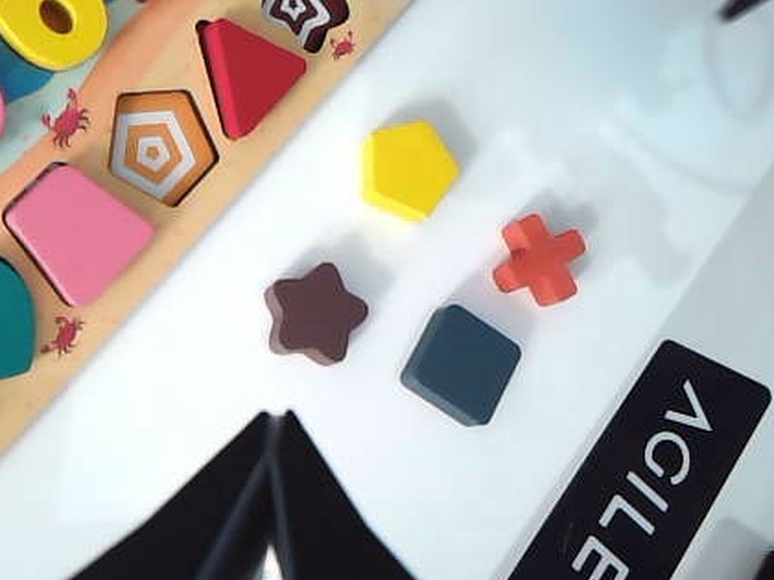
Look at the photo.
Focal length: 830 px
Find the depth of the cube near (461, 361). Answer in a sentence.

The z-distance from the camera to the cube near (461, 361) is 28.2 cm.

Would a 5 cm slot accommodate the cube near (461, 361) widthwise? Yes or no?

yes

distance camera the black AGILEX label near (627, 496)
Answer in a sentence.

The camera sees the black AGILEX label near (627, 496) at a depth of 35.1 cm.

